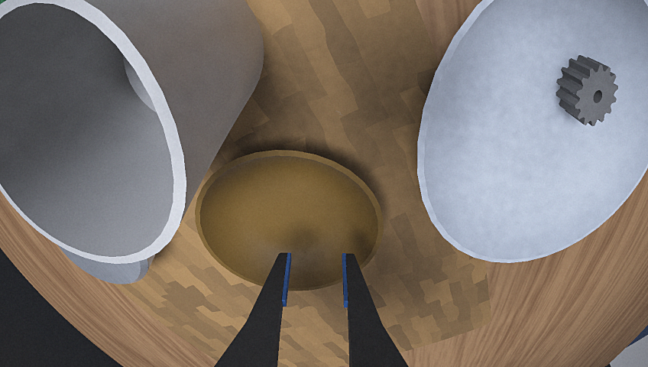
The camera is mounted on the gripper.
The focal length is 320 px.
What's the depth of the point at 587,50 in this frame?
1) 85 mm
2) 125 mm
Answer:
2
Estimate the real-world distance between the bowl at 288,217 and the mug at 105,119.
1) 118 mm
2) 57 mm
Answer:
1
What's farther from the viewpoint: the mug at 105,119 or the point at 73,53?
1) the point at 73,53
2) the mug at 105,119
Answer:
2
depth of the gear at 584,88
1) 120 mm
2) 452 mm
3) 233 mm
4) 877 mm
Answer:
1
How far is the point at 277,26 from me, looking through this camera?
1) 1312 mm
2) 133 mm
3) 285 mm
4) 611 mm
Answer:
2
Report the depth value at the bowl at 288,217.
1) 192 mm
2) 377 mm
Answer:
1
Am I right that the point at 575,291 is closer to the camera than the point at 356,223, or not?
1) Yes
2) No
Answer:
2
If you measured straight from the gear at 584,88 to the point at 356,223 with a ruler, what would you get?
1) 151 mm
2) 224 mm
Answer:
1
